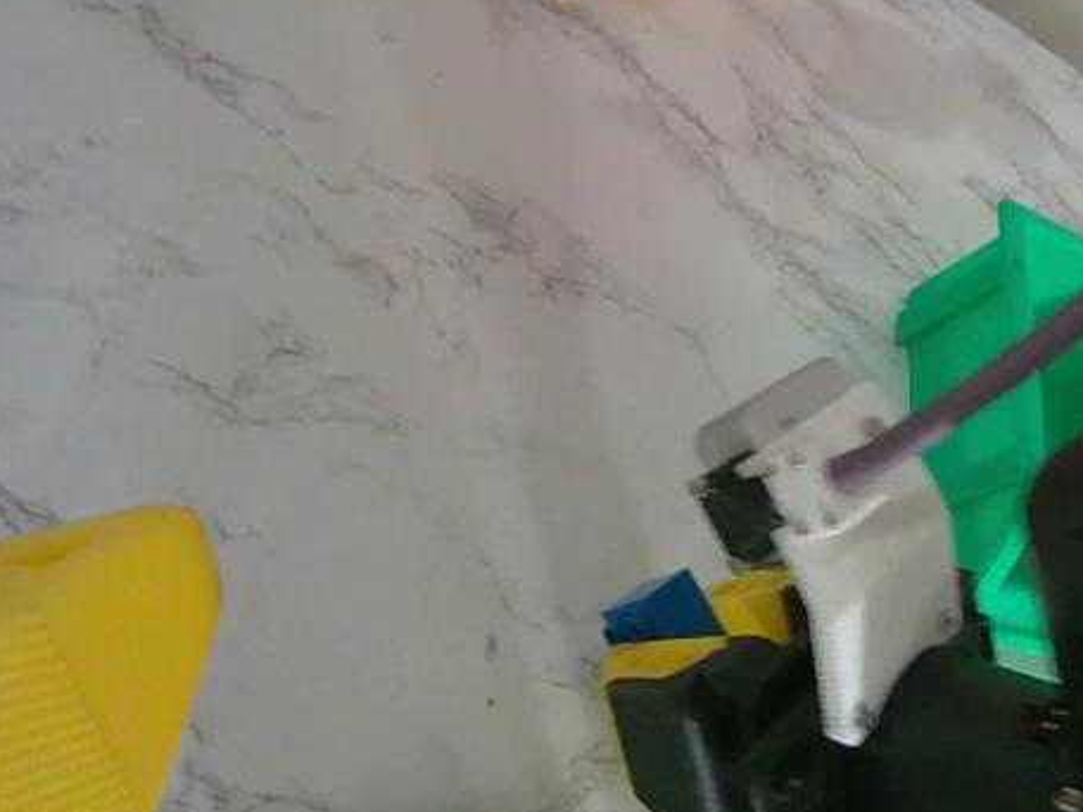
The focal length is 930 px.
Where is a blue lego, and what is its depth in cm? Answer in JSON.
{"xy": [666, 609], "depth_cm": 28.7}
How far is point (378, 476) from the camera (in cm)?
31.0
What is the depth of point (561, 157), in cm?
40.5
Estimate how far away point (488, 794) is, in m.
0.284
